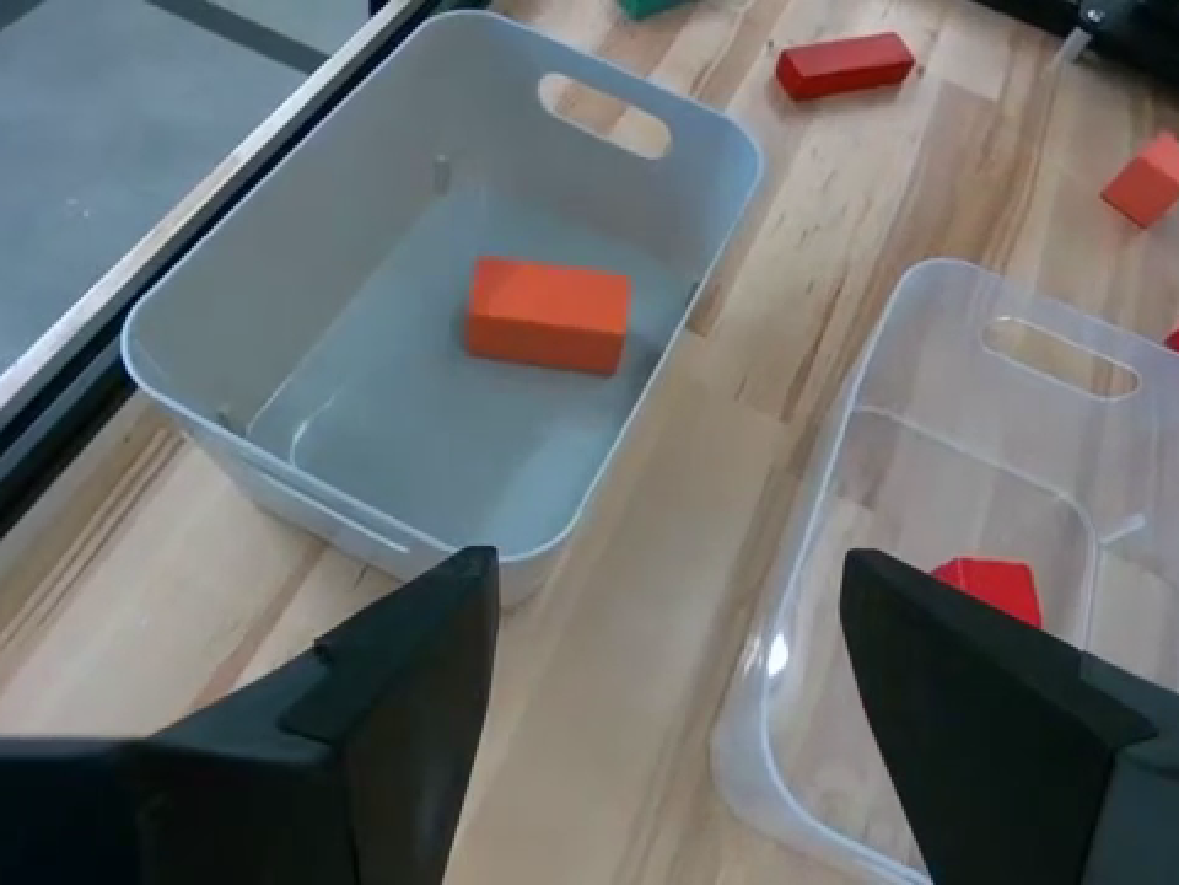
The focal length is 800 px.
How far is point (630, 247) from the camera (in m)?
0.361
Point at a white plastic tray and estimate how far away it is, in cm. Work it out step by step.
Position in the image: (313, 369)
Edges: (264, 183), (644, 394)
Span in pixels = sqrt((644 - 264)**2 + (394 - 183)**2) = 435 px
True span ~ 15.8 cm
Depth = focal length * true span / span in pixels = 800 * 15.8 / 435 = 29.1 cm
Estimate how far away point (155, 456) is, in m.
0.287
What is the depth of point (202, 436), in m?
0.225
